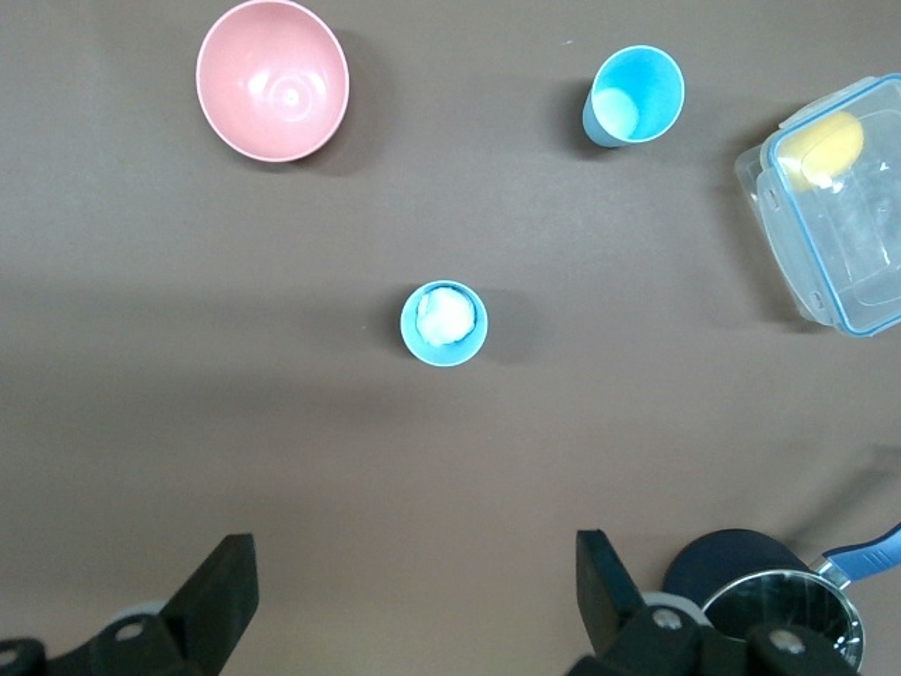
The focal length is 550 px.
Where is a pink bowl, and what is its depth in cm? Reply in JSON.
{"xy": [273, 80], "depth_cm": 50.9}
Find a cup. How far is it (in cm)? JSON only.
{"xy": [637, 97], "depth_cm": 50.7}
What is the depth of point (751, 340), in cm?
55.6
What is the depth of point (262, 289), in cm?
55.3
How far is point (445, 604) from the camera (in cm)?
61.4
